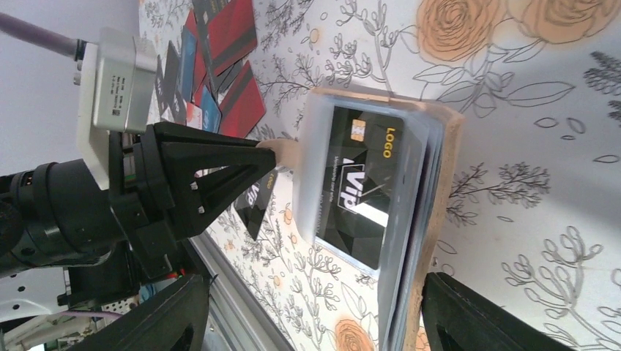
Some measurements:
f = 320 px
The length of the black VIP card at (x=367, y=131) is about 3 inches.
